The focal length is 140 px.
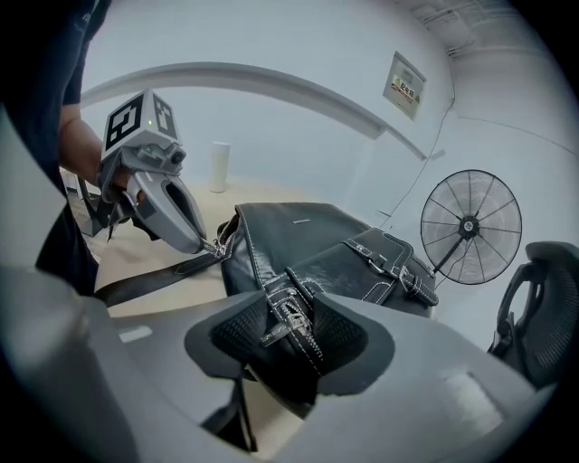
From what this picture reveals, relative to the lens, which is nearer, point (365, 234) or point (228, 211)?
point (365, 234)

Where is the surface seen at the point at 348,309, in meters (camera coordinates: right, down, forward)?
(0.032, 0.046, 0.065)

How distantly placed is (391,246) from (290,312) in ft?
0.465

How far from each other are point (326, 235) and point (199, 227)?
160 mm

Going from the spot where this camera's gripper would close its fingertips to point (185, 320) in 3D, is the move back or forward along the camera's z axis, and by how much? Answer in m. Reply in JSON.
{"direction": "back", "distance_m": 0.061}

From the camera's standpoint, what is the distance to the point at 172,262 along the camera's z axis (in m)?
0.189

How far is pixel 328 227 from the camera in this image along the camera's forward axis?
0.635ft

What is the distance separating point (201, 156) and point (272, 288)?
4.104 ft

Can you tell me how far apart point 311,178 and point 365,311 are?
4.049ft

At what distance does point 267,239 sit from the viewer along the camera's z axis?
147 millimetres

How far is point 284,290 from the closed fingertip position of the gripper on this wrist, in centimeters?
0.2

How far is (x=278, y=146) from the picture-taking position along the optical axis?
100.2cm

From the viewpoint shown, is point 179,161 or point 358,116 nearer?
point 179,161

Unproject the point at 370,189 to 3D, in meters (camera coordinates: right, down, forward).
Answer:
(0.795, -0.371, 1.219)

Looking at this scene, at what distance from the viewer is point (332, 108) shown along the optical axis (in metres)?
0.860

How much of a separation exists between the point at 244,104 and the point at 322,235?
1170 mm

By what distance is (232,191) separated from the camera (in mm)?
495

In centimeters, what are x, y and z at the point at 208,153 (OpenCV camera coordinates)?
(-65.8, -59.3, 92.8)

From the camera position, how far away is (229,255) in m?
0.152

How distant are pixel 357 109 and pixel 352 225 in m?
1.206

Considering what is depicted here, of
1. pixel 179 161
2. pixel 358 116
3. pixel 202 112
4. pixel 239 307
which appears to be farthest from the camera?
pixel 358 116

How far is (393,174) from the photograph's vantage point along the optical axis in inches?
43.49

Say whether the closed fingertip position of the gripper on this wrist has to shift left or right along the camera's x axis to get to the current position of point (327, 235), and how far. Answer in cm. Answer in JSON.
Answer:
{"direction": "right", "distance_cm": 5.5}

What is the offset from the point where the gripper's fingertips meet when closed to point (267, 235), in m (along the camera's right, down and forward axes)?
(-0.019, -0.043, 0.044)

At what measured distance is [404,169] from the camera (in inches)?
42.08

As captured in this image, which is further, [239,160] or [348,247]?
[239,160]

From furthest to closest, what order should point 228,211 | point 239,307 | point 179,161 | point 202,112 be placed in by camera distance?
point 202,112 → point 228,211 → point 179,161 → point 239,307
